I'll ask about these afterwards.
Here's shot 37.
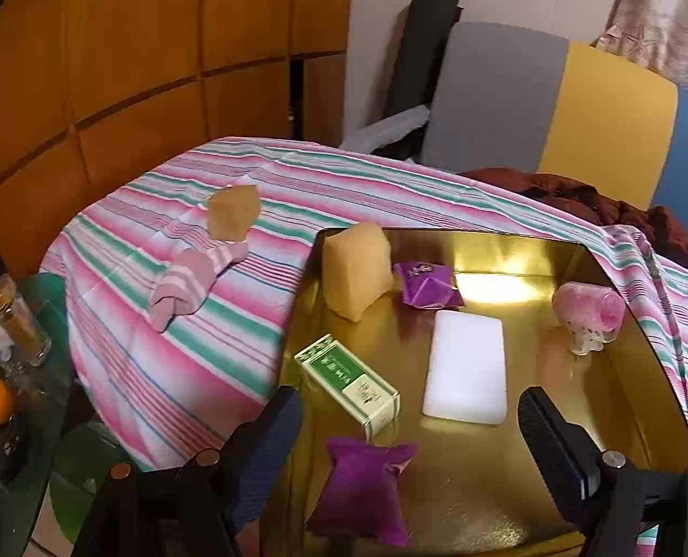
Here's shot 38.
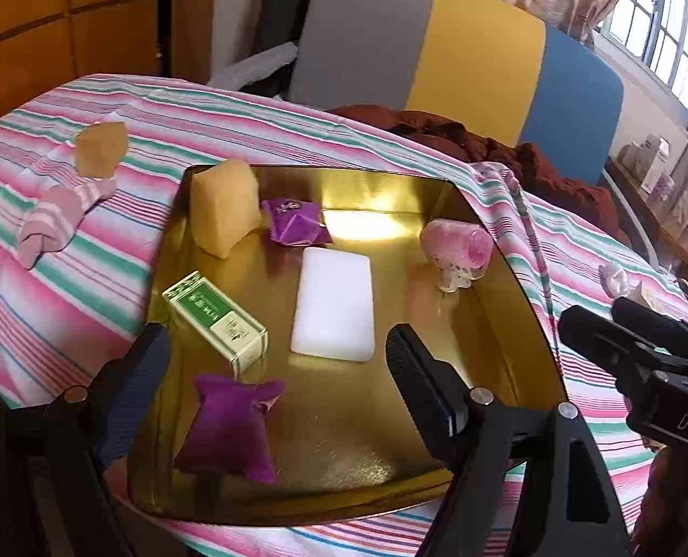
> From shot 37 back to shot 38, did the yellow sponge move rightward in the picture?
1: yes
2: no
2
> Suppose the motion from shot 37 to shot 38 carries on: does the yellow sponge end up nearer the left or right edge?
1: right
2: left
2
